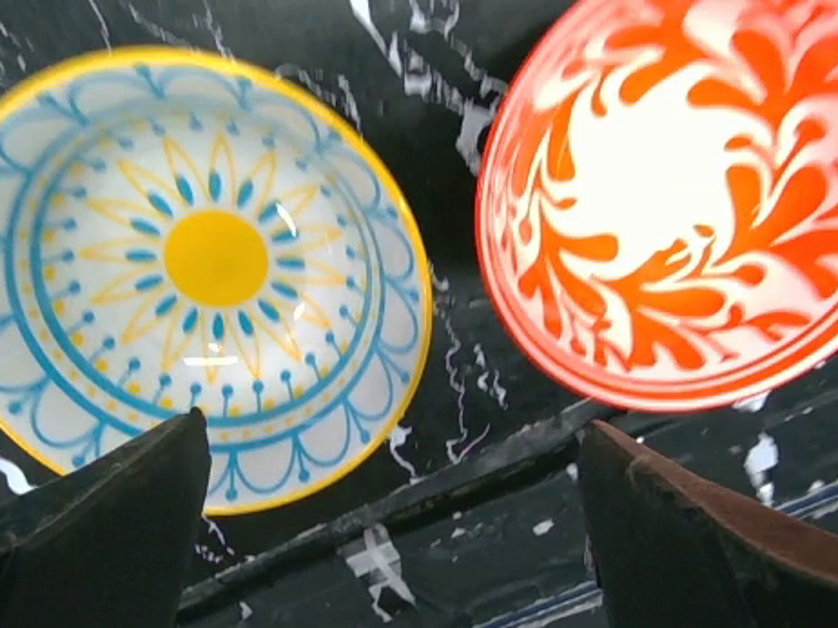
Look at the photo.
Input: Sweeping sideways from the photo's centre, which direction gets you to the edge without ever passing the red-orange patterned bowl @ (724, 144), left or right?
Options: left | right
Output: left
Input: If the robot turns its camera a little to the left, does the yellow sun-patterned bowl @ (164, 238) move toward the middle of the view?
Options: yes | no
Output: yes
